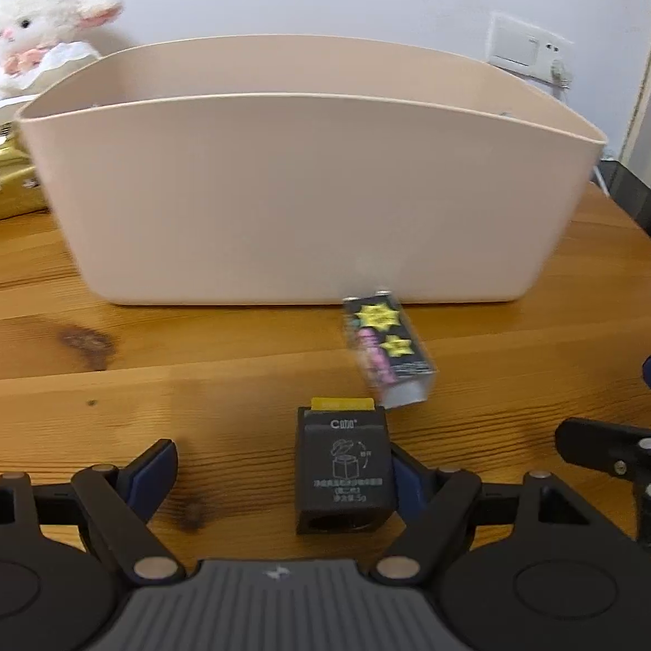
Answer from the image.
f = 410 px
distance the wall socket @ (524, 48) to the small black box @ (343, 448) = 26.0 in.
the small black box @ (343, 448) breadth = 1.2 in.
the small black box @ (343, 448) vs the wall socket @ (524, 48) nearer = The small black box.
